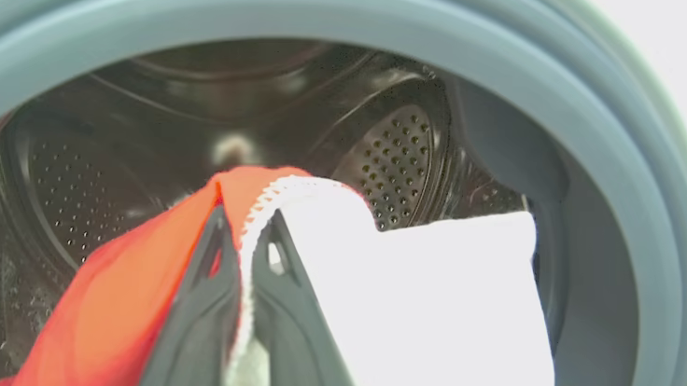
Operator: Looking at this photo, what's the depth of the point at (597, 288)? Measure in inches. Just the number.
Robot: 7.6
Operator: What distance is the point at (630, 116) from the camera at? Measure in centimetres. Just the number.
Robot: 13.5
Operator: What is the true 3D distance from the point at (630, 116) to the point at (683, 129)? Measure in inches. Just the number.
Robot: 1.0
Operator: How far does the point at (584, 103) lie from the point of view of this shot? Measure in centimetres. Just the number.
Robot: 12.8
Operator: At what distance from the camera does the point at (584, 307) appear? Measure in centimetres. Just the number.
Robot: 20.5
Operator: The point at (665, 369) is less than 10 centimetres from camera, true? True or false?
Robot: false
